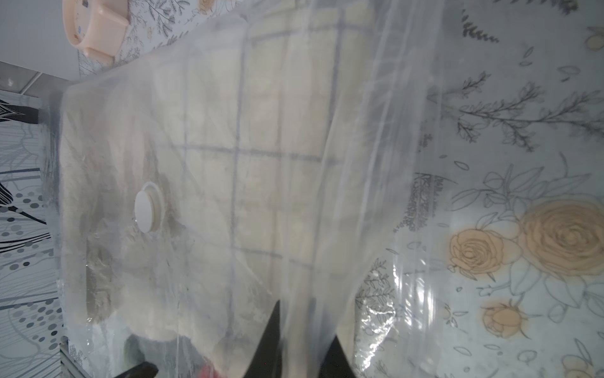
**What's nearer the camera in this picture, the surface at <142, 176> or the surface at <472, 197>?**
surface at <472, 197>

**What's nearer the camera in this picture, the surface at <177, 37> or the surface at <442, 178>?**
surface at <442, 178>

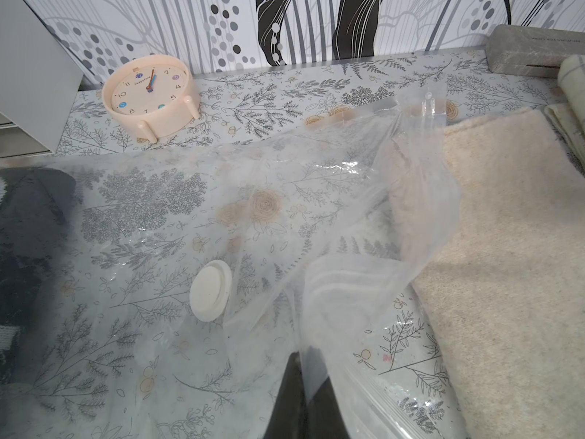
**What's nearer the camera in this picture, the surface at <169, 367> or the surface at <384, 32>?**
surface at <169, 367>

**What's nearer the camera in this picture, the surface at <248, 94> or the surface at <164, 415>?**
surface at <164, 415>

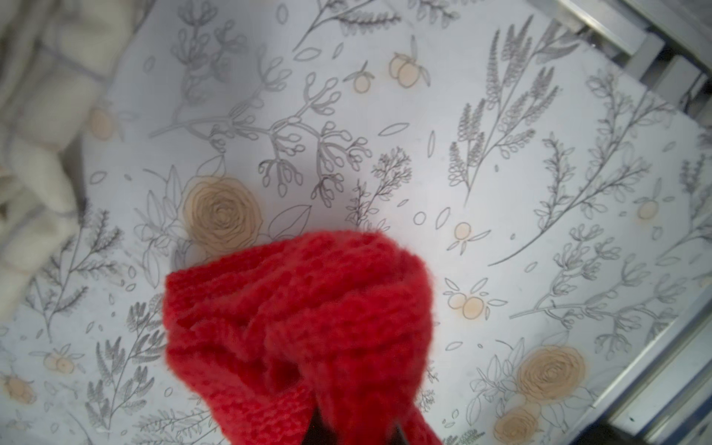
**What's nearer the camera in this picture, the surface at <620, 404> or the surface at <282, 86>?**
surface at <282, 86>

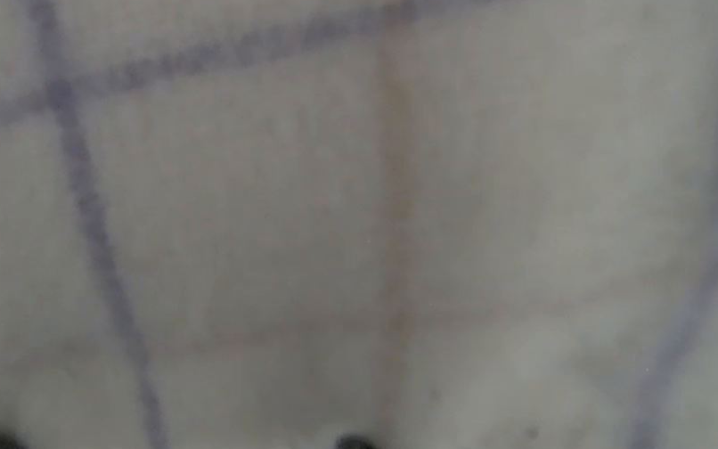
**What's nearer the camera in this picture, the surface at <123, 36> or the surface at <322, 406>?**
surface at <123, 36>

